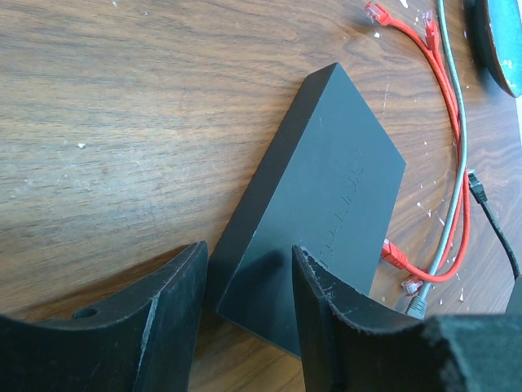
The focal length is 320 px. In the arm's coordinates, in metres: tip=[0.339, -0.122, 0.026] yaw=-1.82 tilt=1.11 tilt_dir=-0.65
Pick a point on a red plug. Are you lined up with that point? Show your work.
Red plug: pixel (383, 15)
Going straight down, the gripper lands at: (248, 251)
Error right in the image ≈ 0.123 m
Error up in the image ≈ 0.177 m
Image right, in the arm's axes = (cos(yaw), sin(yaw)) = (cos(-1.82), sin(-1.82)) = (-0.247, -0.969)
Image up, in the arm's axes = (-sin(yaw), cos(yaw)) = (0.969, -0.247)
Move = error right × image right + error up × image up = 0.123 × (-0.247, -0.969) + 0.177 × (0.969, -0.247) = (0.141, -0.163) m
Goal = tip + move = (0.339, -0.122) + (0.141, -0.163) = (0.480, -0.285) m
Length of the move = √(0.141² + (-0.163)²) = 0.216 m
Lined up (within 0.02 m)? 0.216 ≥ 0.02, so no
